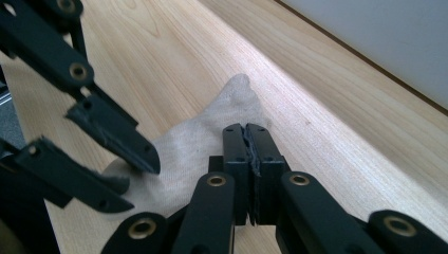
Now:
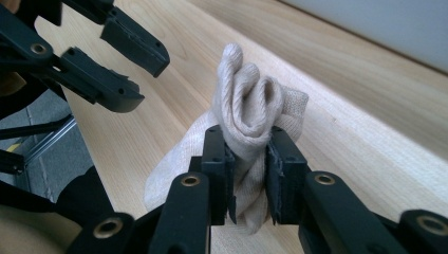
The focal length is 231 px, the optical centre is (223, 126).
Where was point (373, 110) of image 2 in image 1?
[347, 118]
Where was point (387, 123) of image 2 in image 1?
[358, 132]
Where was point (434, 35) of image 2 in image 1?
[413, 51]
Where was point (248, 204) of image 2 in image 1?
hidden
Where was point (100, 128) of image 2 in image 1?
[41, 99]
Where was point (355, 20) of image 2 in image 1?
[340, 25]
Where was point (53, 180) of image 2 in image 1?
out of view
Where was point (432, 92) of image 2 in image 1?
[401, 108]
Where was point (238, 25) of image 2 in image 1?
[219, 10]
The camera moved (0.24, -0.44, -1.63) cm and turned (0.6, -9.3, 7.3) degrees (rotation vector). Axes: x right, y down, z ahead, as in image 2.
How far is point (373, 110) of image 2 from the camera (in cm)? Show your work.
Match in image 1: (347, 118)
Lens distortion: small
With the camera's turn undone = (347, 118) rotated by (-0.6, 9.3, -7.3) degrees = (398, 100)
Disparity in x = 398 - 373 = 25 px
Pixels from centre = 398 - 223 = 175 px
Depth = (focal length · move right - pixels from centre · move ahead) / disparity = (231 · 0.24 - 175 · (-1.63)) / 25 = (55.44 - (-285.25)) / 25 = 340.69 / 25 = 13.6 cm
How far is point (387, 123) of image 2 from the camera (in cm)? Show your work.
Match in image 1: (358, 132)
Lens distortion: small
With the camera's turn undone = (358, 132) rotated by (-0.6, 9.3, -7.3) degrees = (414, 113)
Disparity in x = 414 - 387 = 27 px
Pixels from centre = 414 - 223 = 191 px
Depth = (focal length · move right - pixels from centre · move ahead) / disparity = (231 · 0.24 - 191 · (-1.63)) / 27 = (55.44 - (-311.33)) / 27 = 366.77 / 27 = 13.6 cm
